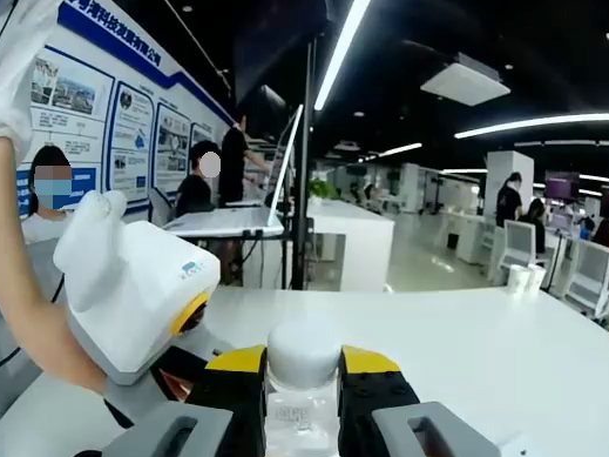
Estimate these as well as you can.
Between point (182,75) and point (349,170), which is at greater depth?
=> Point (349,170)
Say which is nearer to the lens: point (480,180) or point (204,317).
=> Point (204,317)
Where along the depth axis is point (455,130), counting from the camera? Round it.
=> 4.1m
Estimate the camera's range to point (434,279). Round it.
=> 2.8m
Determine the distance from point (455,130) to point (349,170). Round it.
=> 2.5m
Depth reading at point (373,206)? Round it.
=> 4.9m
